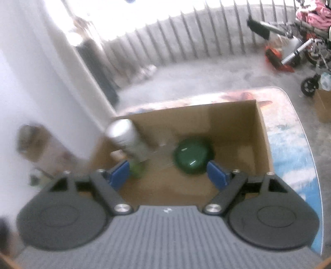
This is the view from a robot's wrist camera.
> Let me know the depth of the green ball at (x=192, y=158).
A: 0.30m B: 0.14m
A: 0.30m
> Let me know the depth of the point at (x=270, y=132).
A: 0.32m B: 0.23m
A: 0.32m
> Let me know the depth of the point at (x=167, y=53).
A: 5.13m B: 3.07m C: 1.84m
C: 1.84m
> Let me know the depth of the point at (x=85, y=133).
A: 1.15m B: 1.88m
A: 1.15m
> Let me know the depth of the point at (x=117, y=84).
A: 3.84m B: 7.51m C: 1.96m
C: 1.96m
> Let me know the depth of the point at (x=206, y=23).
A: 1.41m B: 0.75m
A: 1.41m
> What is the distance between the camera and the point at (x=118, y=19)?
A: 1.57m B: 0.91m C: 0.53m
A: 1.57m
